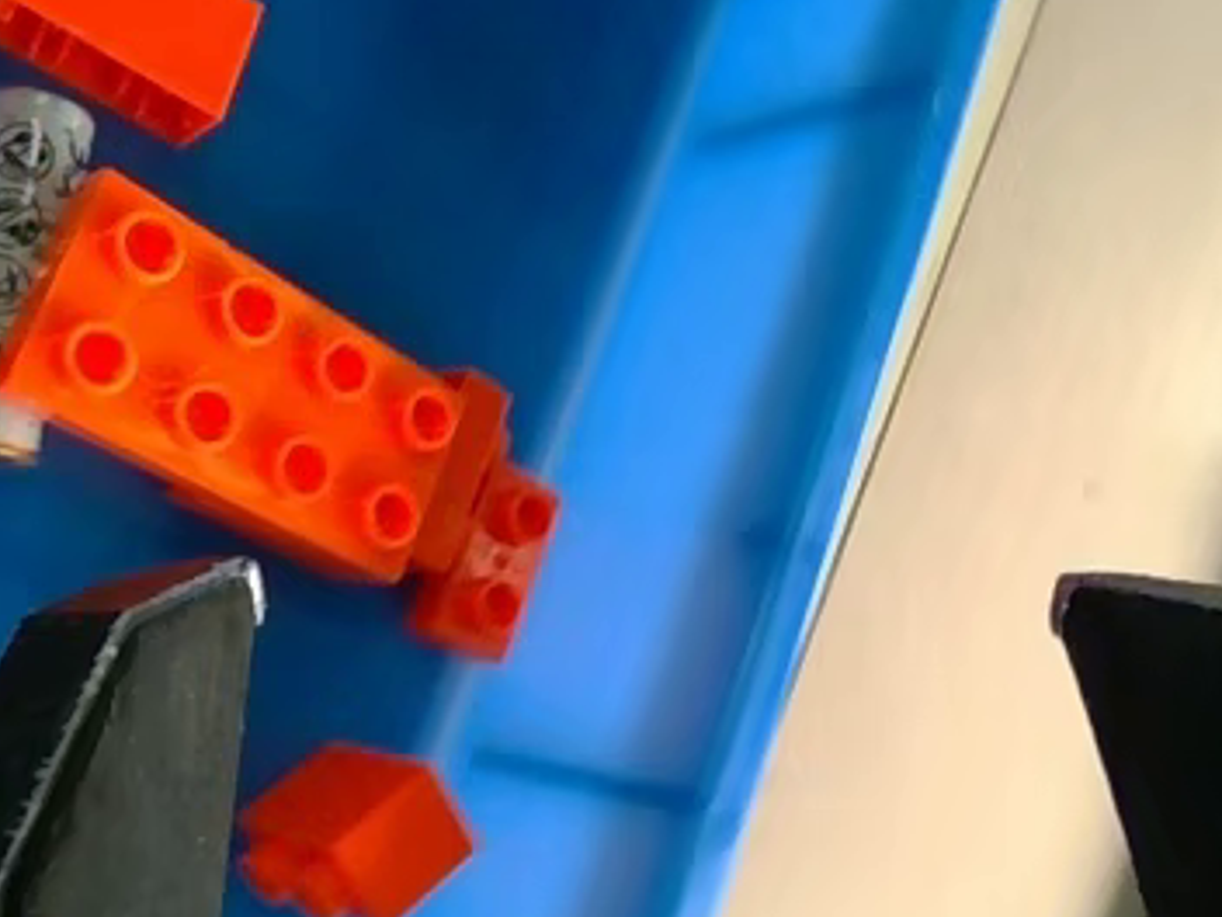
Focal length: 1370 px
Q1. Treated as a south-up map, would the slim silvery metal battery near (32, 144) lie to the south of the orange brick near (161, 345)?
A1. Yes

Q2. Which is nearer to bumping into the top border of the picture: the slim silvery metal battery near (32, 144) or the orange brick near (161, 345)?
A2. The slim silvery metal battery

